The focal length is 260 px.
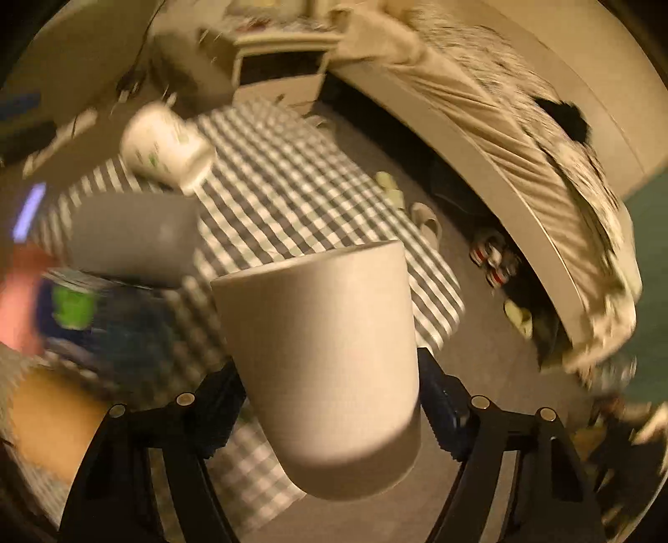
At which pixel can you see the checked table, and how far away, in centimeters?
(292, 201), 24.4 centimeters

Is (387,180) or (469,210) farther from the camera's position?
(469,210)

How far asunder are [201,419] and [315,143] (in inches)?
12.02

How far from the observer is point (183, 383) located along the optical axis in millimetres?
160

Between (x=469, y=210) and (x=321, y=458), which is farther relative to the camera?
(x=469, y=210)

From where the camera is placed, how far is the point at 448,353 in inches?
32.82

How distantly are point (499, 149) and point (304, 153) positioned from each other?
0.802 metres

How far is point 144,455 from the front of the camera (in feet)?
0.172

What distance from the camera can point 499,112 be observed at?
0.601m

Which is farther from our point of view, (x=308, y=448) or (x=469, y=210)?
(x=469, y=210)

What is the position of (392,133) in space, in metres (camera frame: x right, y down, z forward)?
(0.322, -0.806, 1.223)

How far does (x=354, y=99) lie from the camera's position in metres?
1.246

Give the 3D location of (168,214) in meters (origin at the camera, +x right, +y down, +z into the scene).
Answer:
(-0.107, -0.042, 0.138)

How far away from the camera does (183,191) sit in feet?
0.663

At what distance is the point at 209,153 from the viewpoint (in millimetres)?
208

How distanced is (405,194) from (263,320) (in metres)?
1.119

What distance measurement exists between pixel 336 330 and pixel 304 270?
0.058 ft

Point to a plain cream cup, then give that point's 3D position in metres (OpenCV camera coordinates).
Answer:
(322,355), at (-0.003, 0.020, 0.067)

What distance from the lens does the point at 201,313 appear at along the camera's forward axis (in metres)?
0.184
